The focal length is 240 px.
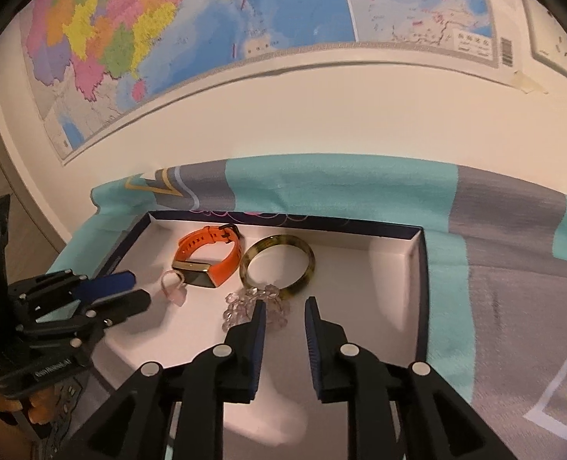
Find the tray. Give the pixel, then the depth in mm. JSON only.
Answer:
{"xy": [390, 286], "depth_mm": 158}

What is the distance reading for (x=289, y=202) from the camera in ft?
0.877

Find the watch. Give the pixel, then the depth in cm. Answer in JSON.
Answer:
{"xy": [209, 257], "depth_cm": 22.1}

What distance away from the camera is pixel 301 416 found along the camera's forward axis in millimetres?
108

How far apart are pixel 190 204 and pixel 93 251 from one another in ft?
0.632

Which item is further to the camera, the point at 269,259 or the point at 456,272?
the point at 269,259

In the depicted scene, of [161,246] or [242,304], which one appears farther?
[161,246]

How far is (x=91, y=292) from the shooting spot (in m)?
0.139

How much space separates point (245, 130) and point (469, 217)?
0.263 meters

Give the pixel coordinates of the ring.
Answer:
(175, 286)

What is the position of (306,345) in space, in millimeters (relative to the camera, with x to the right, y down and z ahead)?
(15, 76, 141)

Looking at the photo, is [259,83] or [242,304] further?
[259,83]

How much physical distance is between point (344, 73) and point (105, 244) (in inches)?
15.53

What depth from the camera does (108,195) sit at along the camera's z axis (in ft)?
1.324

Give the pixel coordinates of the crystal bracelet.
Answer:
(233, 310)

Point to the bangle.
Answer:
(278,266)

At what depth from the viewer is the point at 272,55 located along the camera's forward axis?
18.1cm

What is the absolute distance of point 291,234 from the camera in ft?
0.667

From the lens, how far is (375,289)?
159 mm

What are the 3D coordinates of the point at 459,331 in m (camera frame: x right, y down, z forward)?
(0.121, 0.066, 0.117)

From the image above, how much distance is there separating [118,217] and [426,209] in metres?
0.478

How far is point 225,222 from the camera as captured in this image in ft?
0.739
